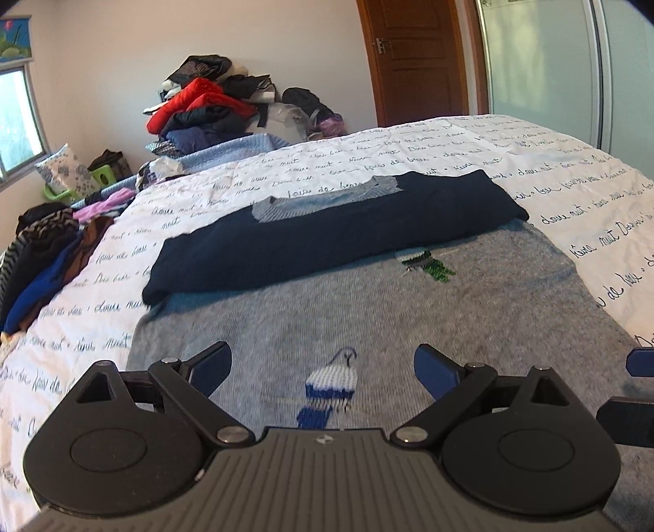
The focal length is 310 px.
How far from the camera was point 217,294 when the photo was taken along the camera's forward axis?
29.2 centimetres

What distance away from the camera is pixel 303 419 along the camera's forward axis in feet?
0.568

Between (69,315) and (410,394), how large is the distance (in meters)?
0.435

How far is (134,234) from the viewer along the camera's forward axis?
470mm

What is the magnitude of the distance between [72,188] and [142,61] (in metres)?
1.195

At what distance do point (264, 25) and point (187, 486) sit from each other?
8.698 feet

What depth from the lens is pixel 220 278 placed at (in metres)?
0.298

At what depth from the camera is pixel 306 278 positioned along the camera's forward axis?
28.6cm

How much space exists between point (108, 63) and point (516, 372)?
3.100 meters

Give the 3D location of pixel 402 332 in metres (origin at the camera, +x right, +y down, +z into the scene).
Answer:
(0.058, 0.041, 0.213)

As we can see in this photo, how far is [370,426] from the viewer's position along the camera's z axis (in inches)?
6.31

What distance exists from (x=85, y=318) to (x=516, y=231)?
1.726ft

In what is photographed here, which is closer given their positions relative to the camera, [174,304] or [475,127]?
[174,304]

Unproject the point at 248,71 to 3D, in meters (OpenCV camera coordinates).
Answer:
(-0.584, -1.601, 1.967)

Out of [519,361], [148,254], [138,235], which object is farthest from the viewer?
[138,235]

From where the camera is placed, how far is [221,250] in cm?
32.3

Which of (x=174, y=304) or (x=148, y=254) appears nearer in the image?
(x=174, y=304)

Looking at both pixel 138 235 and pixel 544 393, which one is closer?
pixel 544 393

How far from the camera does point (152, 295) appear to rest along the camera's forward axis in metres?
0.284

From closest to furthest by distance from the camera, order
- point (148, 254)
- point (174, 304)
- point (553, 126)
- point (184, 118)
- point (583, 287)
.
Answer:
point (583, 287), point (174, 304), point (148, 254), point (553, 126), point (184, 118)

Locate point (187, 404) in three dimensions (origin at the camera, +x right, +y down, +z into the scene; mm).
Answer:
(-34, 32, 66)

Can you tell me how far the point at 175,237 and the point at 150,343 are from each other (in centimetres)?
19.3

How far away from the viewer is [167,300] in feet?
0.972
